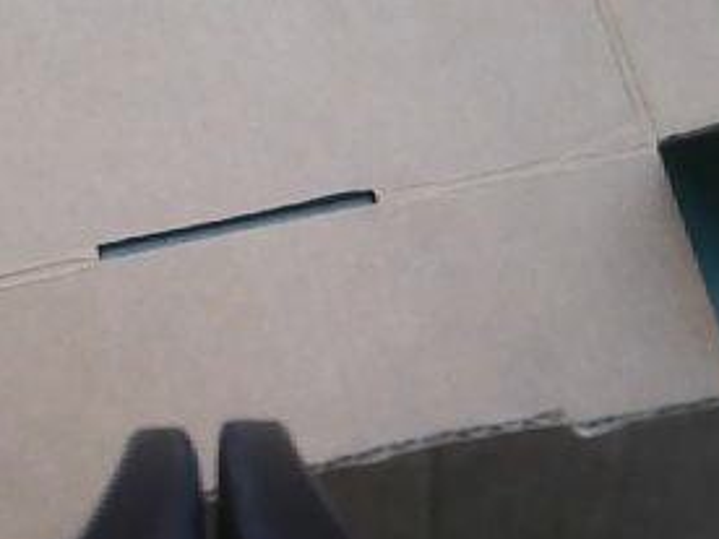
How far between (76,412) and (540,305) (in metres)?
0.094

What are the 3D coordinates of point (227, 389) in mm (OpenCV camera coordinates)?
(-26, 23, 252)

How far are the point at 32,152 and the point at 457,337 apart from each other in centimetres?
9.4

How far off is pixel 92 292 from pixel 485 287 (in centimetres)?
7.9

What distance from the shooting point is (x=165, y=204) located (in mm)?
261

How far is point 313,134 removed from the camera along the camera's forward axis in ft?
0.881

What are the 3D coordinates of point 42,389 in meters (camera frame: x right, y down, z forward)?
(-0.062, 0.024, 0.249)

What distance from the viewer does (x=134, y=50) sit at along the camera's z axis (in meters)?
0.270

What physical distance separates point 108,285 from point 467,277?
7.2 cm

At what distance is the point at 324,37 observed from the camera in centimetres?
27.5

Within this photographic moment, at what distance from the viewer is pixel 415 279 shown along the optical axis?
26.2cm

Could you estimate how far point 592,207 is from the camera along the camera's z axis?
27.0 cm

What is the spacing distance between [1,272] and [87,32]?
0.056 m

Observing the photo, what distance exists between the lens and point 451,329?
0.260m

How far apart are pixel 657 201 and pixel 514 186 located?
29 mm

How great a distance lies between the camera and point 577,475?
0.555 feet

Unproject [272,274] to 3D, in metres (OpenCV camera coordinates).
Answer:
(-0.018, 0.001, 0.260)

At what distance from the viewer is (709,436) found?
0.556 ft
